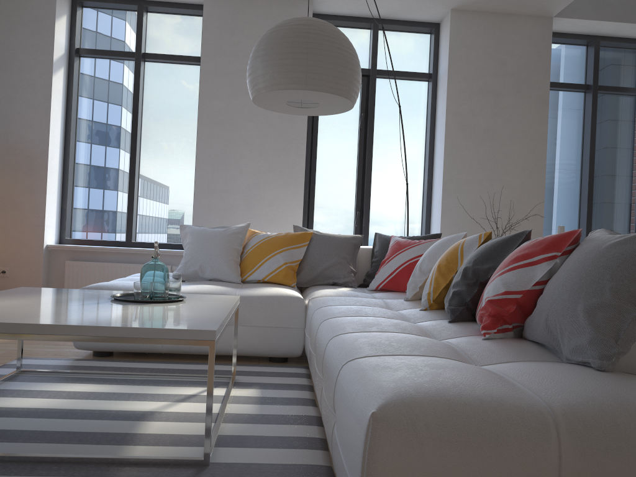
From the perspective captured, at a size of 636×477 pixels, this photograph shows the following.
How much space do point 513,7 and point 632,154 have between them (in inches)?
82.1

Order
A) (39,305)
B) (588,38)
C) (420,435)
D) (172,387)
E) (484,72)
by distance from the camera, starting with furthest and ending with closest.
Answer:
(588,38) > (484,72) > (172,387) > (39,305) > (420,435)

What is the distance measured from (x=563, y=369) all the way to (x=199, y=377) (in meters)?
1.89

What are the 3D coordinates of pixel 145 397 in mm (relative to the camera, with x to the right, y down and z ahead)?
(-773, 709, 2460)

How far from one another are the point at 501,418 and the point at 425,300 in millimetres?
1568

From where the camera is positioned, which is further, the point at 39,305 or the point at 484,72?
the point at 484,72

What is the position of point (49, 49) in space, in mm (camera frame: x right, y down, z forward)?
(-2405, -1693, 4931)

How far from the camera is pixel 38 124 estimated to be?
4925 millimetres

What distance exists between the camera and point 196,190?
502 centimetres

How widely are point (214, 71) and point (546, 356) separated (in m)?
4.18

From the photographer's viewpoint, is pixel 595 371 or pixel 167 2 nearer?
pixel 595 371

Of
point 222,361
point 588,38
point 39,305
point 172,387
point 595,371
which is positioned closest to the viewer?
point 595,371

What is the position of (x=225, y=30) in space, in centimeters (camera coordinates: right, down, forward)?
(-85, -190, 504)

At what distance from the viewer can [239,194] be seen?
505cm

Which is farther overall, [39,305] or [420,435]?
[39,305]

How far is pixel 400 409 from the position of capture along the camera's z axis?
114 cm

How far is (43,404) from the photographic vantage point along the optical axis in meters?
2.29

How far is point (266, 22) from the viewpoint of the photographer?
5.07 m

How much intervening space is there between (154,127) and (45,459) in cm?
420

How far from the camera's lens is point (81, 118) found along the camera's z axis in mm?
5404

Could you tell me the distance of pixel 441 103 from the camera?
17.6ft

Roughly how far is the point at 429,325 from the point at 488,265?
36 cm

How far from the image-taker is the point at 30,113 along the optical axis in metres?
4.92
